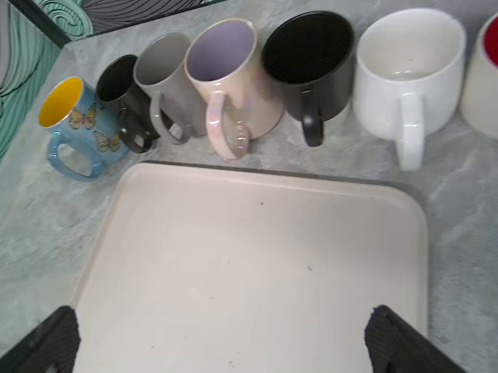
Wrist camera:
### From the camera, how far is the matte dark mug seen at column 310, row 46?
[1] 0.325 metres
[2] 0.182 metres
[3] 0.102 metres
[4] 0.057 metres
[1]

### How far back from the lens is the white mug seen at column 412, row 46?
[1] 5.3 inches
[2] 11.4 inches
[2]

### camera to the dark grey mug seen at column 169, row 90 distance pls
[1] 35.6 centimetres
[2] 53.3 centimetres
[1]

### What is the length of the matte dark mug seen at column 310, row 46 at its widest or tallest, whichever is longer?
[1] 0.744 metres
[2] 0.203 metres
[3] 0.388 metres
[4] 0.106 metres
[4]

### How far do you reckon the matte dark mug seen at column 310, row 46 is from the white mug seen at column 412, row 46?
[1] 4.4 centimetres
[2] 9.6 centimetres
[2]

